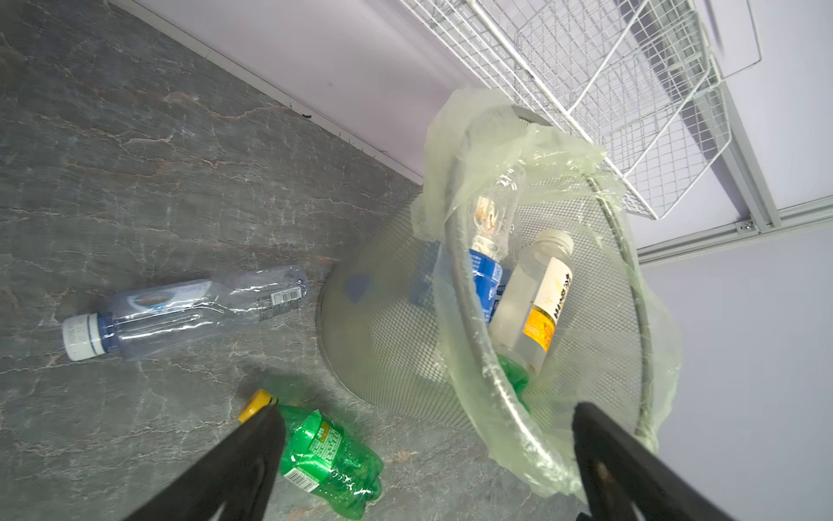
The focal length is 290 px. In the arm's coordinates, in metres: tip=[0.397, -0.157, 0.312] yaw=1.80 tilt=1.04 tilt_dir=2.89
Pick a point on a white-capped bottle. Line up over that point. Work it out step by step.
White-capped bottle: at (522, 328)
Going straight down, the gripper lands at: (244, 403)
Error right in the picture ≈ 0.178 m
Error up in the picture ≈ 0.059 m
Picture right, in the arm's axes = (cos(yaw), sin(yaw)) = (cos(1.80), sin(1.80)) = (-0.227, 0.974)
Picture up, in the arm's axes = (-sin(yaw), cos(yaw)) = (-0.974, -0.227)
Move = error right × picture right + error up × picture up = 0.178 × (-0.227, 0.974) + 0.059 × (-0.974, -0.227) = (-0.098, 0.160) m
Goal = tip + move = (0.397, -0.157) + (-0.098, 0.160) = (0.299, 0.003) m
Distance to move = √((-0.098)² + 0.160²) = 0.188 m
Lined up before the move (within 0.02 m)? 0.188 ≥ 0.02, so no
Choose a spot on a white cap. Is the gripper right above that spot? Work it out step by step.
White cap: at (82, 339)
Going straight down, the gripper lands at: (244, 403)
Error right in the picture ≈ -0.126 m
Error up in the picture ≈ 0.046 m
Picture right, in the arm's axes = (cos(yaw), sin(yaw)) = (cos(1.80), sin(1.80)) = (-0.227, 0.974)
Picture up, in the arm's axes = (-sin(yaw), cos(yaw)) = (-0.974, -0.227)
Move = error right × picture right + error up × picture up = -0.126 × (-0.227, 0.974) + 0.046 × (-0.974, -0.227) = (-0.016, -0.133) m
Goal = tip + move = (0.397, -0.157) + (-0.016, -0.133) = (0.381, -0.290) m
Distance to move = √((-0.016)² + (-0.133)²) = 0.134 m
Lined up (within 0.02 m)? 0.134 ≥ 0.02, so no
